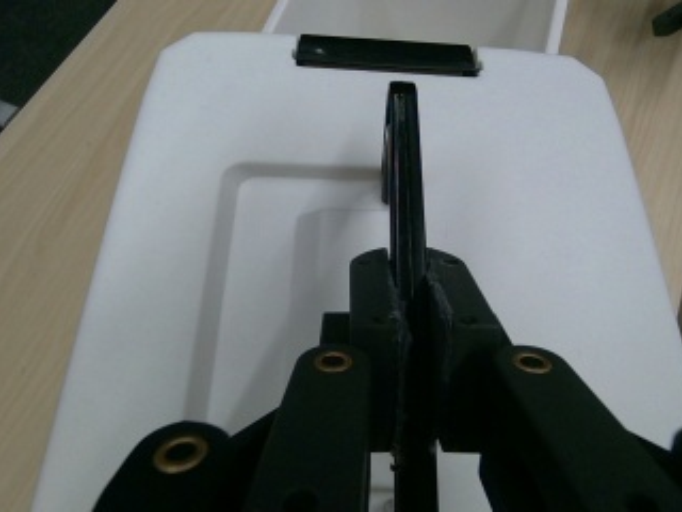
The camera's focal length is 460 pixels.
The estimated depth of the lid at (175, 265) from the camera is 14.2 centimeters.
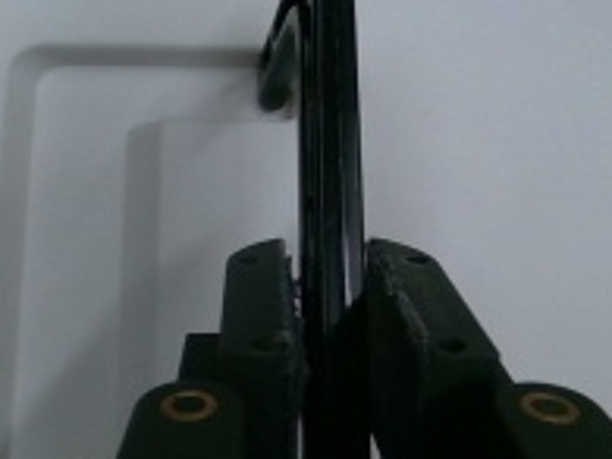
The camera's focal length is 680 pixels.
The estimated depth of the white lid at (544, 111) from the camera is 15.2 centimeters.
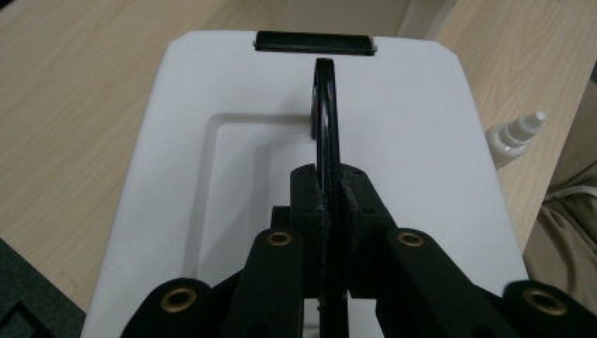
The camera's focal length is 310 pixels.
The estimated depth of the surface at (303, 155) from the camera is 15.7 centimeters.
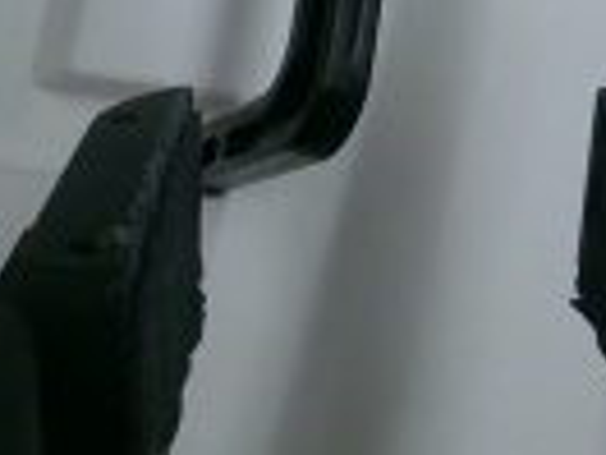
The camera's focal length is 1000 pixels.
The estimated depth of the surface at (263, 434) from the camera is 14.7 centimeters.
